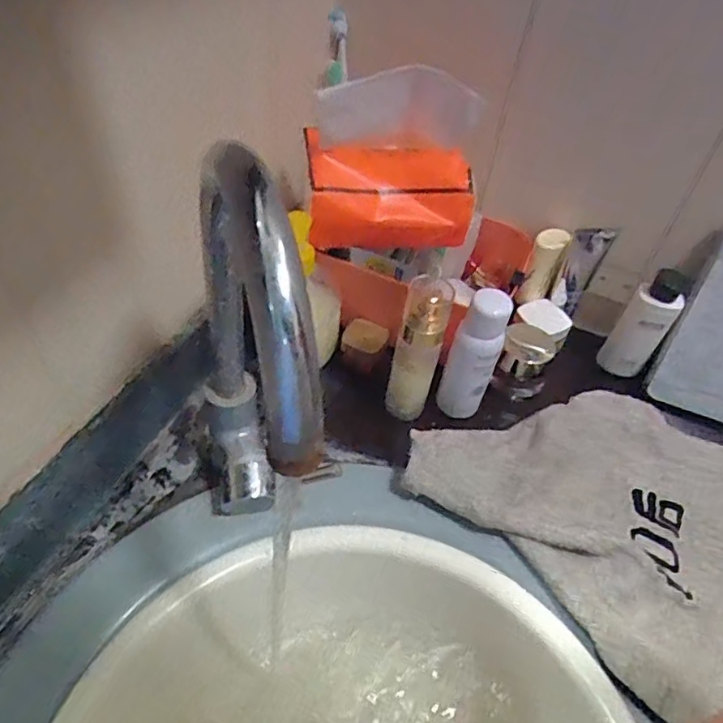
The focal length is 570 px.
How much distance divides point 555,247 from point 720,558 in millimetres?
331

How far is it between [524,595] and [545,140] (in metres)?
0.423

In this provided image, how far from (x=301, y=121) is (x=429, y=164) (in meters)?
0.139

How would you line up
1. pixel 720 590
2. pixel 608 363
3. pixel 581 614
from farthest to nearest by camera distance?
pixel 608 363
pixel 720 590
pixel 581 614

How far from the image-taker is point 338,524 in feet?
1.556

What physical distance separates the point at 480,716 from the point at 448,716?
24mm

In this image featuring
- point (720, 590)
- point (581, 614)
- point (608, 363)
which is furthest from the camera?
point (608, 363)

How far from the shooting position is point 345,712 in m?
0.453

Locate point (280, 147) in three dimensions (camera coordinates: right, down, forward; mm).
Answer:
(-83, -218, 583)

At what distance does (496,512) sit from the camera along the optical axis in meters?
0.465

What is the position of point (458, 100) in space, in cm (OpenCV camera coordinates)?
(8.3, -22.4, 49.0)

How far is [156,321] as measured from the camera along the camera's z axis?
0.476 meters

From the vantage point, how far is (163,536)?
45.5 centimetres

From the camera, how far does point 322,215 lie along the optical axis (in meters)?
0.530

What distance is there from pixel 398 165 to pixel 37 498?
1.323 ft

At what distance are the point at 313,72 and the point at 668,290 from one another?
0.413 meters

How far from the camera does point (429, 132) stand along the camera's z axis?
21.11 inches

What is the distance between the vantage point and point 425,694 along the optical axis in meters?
0.461

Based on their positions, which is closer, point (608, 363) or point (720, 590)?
point (720, 590)

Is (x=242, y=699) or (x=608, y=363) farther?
(x=608, y=363)

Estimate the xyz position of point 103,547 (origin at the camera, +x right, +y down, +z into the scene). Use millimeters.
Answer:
(-206, 149, 456)

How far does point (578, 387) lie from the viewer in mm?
588

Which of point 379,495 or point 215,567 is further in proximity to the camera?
point 379,495
